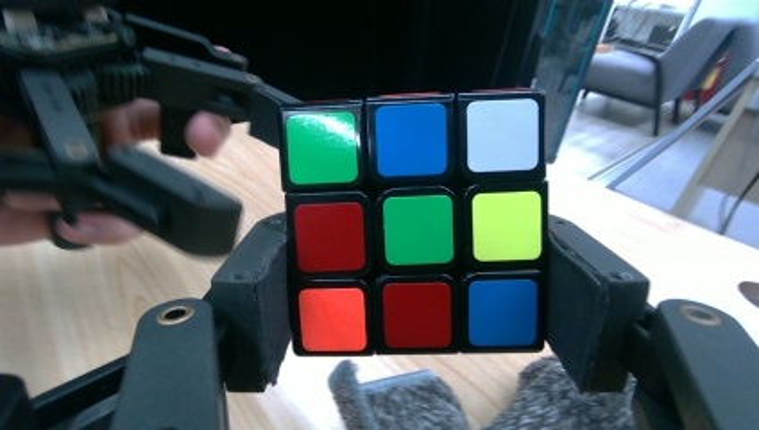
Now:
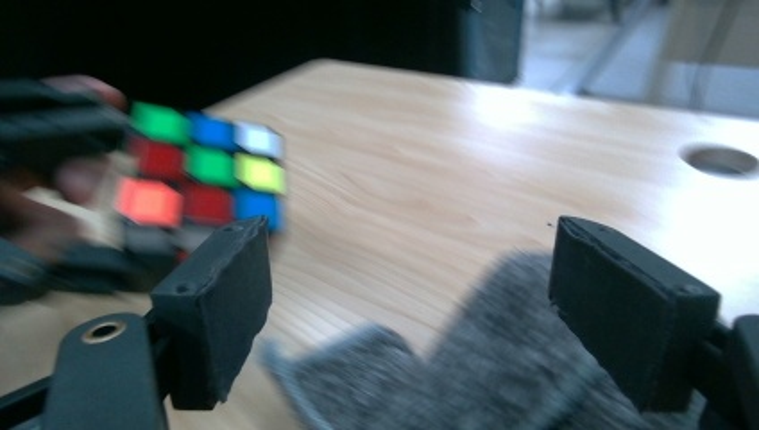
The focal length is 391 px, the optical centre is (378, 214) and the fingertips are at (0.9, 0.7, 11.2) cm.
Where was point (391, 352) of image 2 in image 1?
[442, 403]
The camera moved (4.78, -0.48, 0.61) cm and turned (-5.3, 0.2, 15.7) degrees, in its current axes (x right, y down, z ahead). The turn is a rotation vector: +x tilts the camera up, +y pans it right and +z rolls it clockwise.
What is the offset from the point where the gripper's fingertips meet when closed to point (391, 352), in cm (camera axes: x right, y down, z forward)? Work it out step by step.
Match in image 1: (442, 403)
Lens distortion: small
With the camera's turn undone = (442, 403) rotated by (5.3, -0.2, -15.7) degrees = (480, 338)
Disparity in x = 480 - 391 = 89 px
Pixels from centre = 480 - 378 = 102 px
Depth = (focal length * move right - pixels from centre * move ahead) / disparity = (391 * 4.78 - 102 * 0.61) / 89 = (1868.98 - 62.22) / 89 = 1806.76 / 89 = 20.3 cm
Right of the camera = (x - centre x) * depth / focal length = (391 - 378) * 20.3 / 391 = 0.7 cm
Down from the camera = (y - centre y) * depth / focal length = (352 - 214) * 20.3 / 391 = 7.2 cm
From the fingertips = (right, down, depth) - fingertips = (0.7, 7.2, 20.3) - (0.9, 0.7, 11.2) = (-0.2, 6.5, 9.1) cm
Would the fingertips close on that exact spot? no
